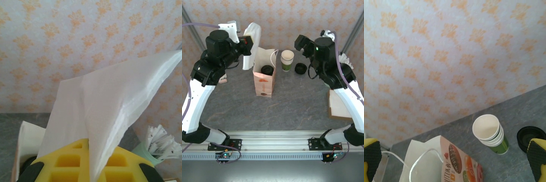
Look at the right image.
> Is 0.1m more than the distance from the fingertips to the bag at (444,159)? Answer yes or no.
no
